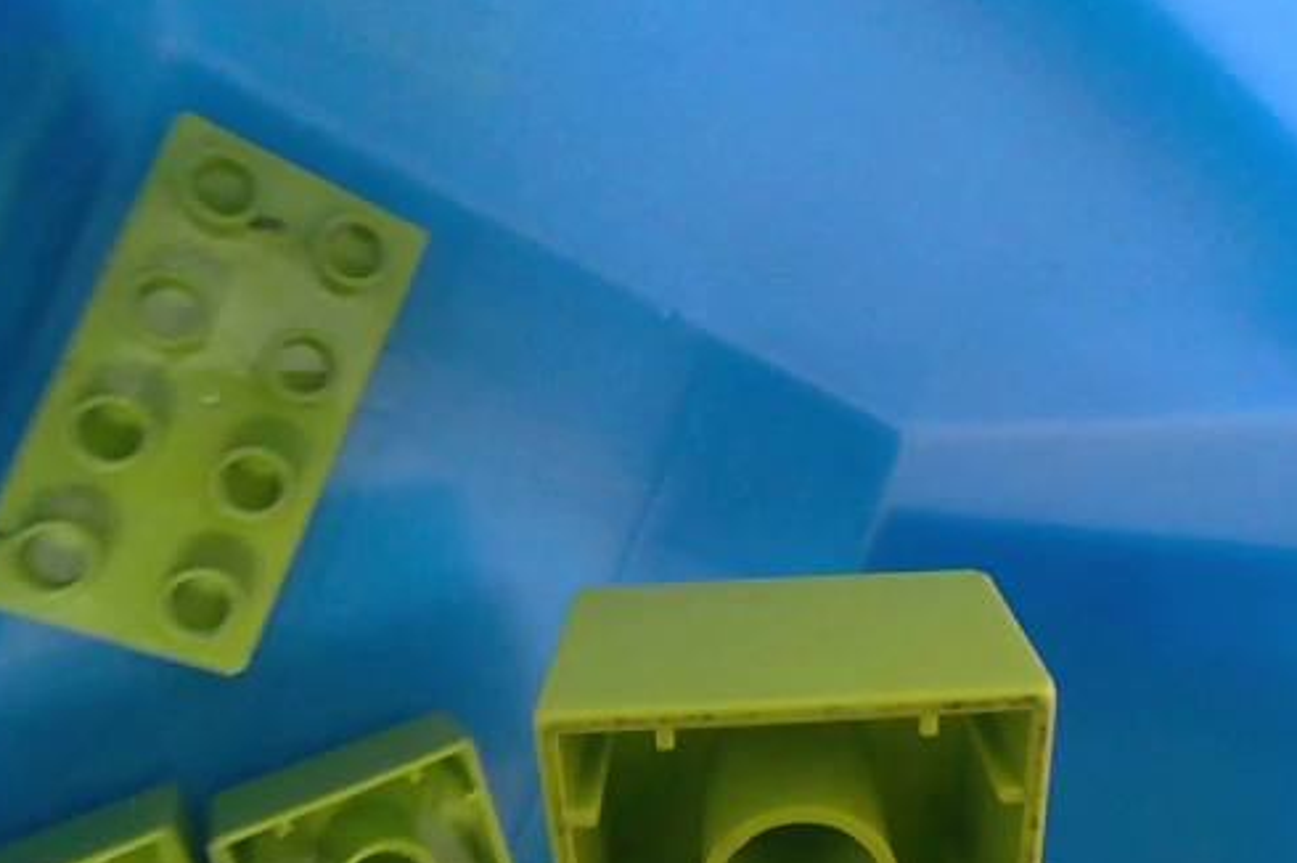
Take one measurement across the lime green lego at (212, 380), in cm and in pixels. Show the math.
Physical size ≈ 6.3 cm
Edges: (97, 635), (307, 172)
Apparent size = sqrt((307 - 97)^2 + (635 - 172)^2) = 508 px
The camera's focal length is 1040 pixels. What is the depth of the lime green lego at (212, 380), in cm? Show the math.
Distance = focal length * physical size / apparent size = 1040 * 6.3 / 508 = 12.9 cm
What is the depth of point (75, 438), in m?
0.121
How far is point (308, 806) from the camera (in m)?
0.127
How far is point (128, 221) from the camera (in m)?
0.123
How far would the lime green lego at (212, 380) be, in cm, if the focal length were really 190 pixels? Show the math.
Distance = focal length * physical size / apparent size = 190 * 6.3 / 508 = 2.4 cm
